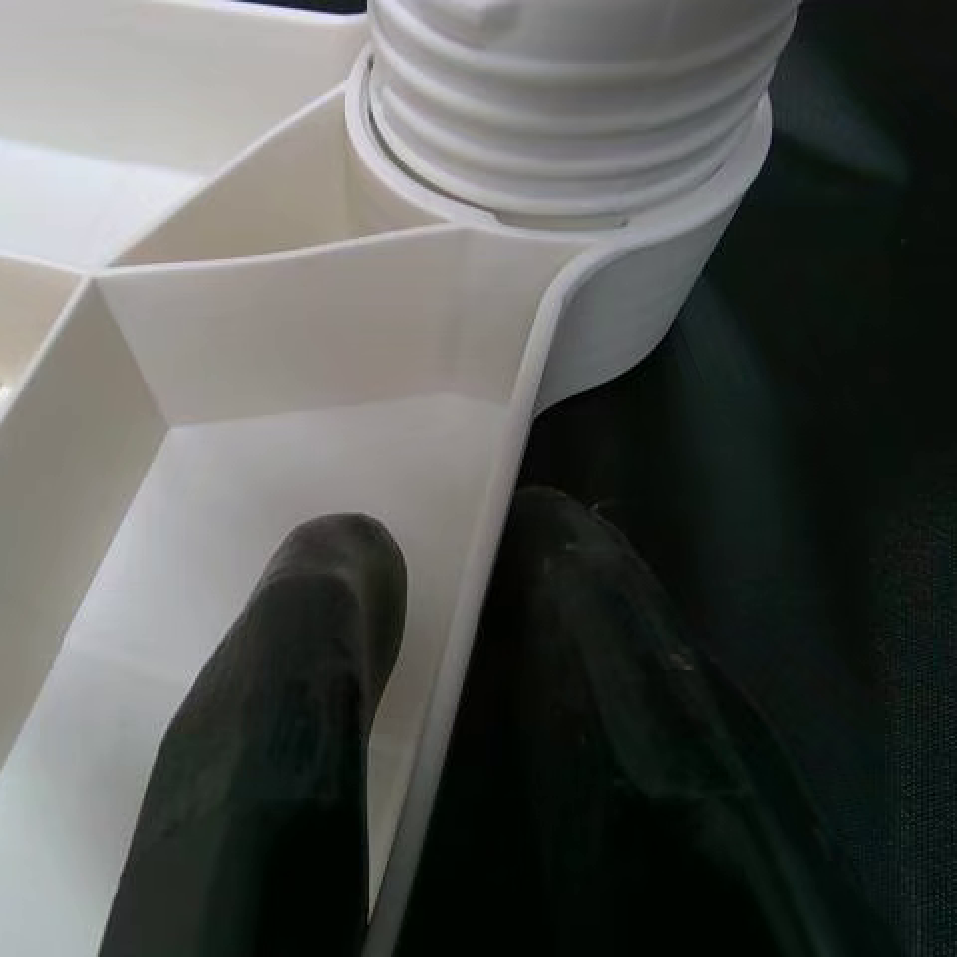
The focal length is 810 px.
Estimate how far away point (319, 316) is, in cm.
10.9
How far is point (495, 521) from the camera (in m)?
0.079
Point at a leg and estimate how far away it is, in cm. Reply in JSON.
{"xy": [579, 100], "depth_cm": 8.0}
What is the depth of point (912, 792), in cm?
9.3
